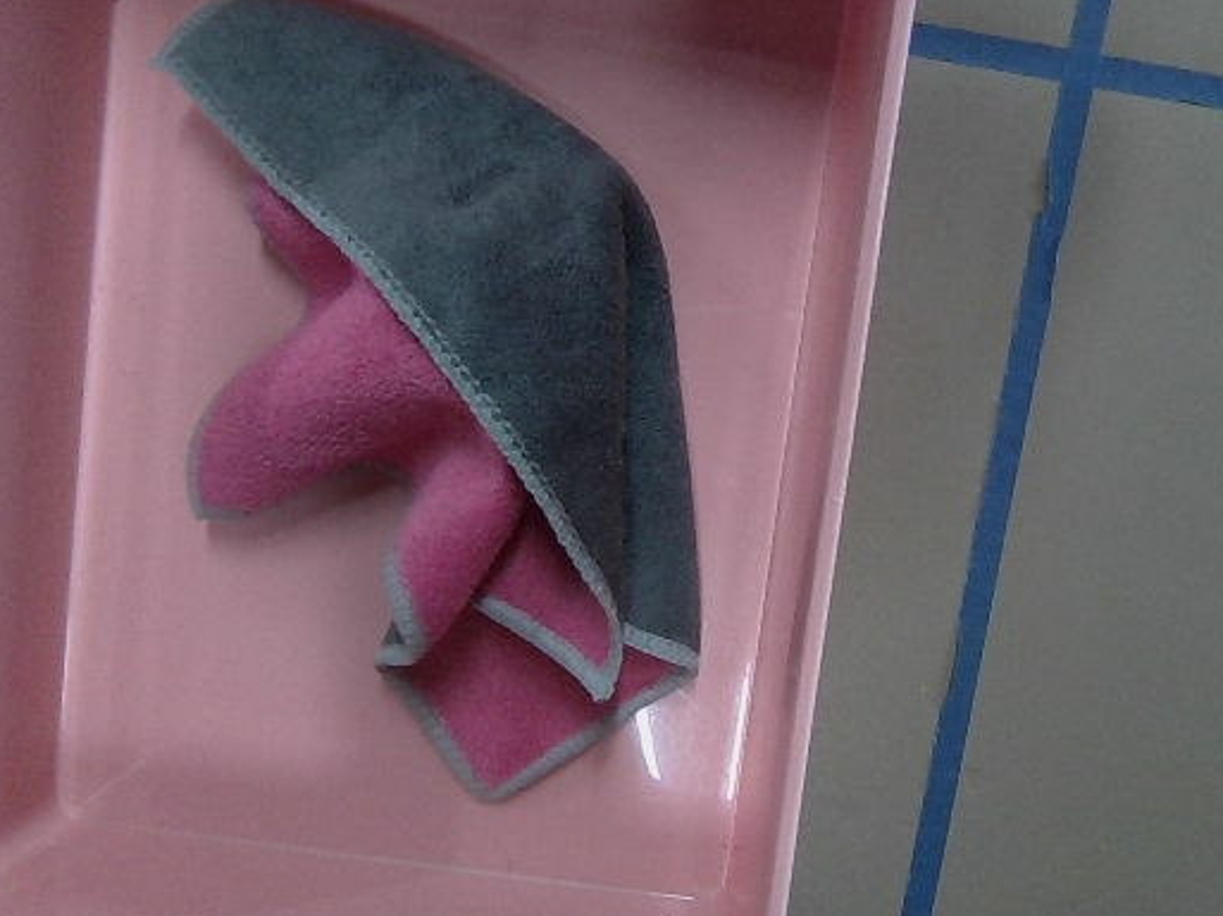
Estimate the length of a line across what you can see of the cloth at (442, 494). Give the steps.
True span ≈ 23.7 cm
Edges: (409, 28), (463, 782)
Apparent span = √((463 − 409)² + (782 − 28)²) = 756 px
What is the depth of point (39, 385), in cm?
32.9
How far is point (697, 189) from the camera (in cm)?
34.4
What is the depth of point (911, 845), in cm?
36.6
